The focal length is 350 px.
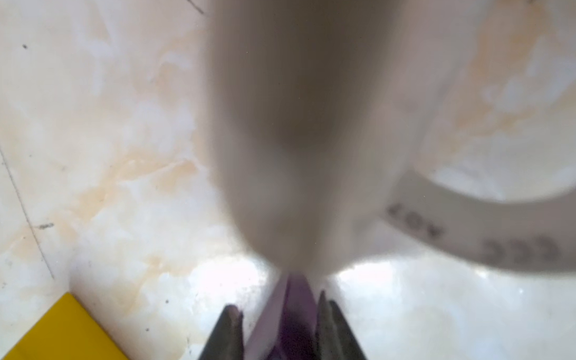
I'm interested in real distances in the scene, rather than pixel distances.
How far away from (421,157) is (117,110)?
8.6 centimetres

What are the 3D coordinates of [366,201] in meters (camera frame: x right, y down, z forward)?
(0.021, 0.004, 0.100)

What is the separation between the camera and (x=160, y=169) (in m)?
0.107

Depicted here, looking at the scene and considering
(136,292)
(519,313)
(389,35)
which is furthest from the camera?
(136,292)

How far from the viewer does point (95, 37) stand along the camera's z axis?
0.094 meters

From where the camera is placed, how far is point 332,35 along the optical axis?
8.3 centimetres

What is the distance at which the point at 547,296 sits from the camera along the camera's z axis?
4.05 inches

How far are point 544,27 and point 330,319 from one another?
0.079 meters

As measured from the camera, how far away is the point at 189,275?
0.401 feet

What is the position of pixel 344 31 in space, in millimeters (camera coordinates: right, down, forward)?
(14, -34, 82)

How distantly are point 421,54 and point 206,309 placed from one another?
10.1 cm

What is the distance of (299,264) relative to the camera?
11.3 centimetres

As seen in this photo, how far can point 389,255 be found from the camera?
0.348 feet

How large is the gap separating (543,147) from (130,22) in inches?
4.30

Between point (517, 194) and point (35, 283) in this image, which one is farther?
point (35, 283)

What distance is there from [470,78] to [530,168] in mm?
26

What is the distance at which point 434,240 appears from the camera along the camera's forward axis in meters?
0.102

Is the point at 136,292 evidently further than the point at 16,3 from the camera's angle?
Yes

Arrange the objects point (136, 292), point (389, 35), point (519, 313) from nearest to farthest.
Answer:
point (389, 35) < point (519, 313) < point (136, 292)

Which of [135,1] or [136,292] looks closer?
[135,1]

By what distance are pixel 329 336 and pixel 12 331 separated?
5.43 inches

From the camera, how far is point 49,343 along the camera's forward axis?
0.122 metres

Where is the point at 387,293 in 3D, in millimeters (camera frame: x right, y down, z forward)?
(29, 30, 111)
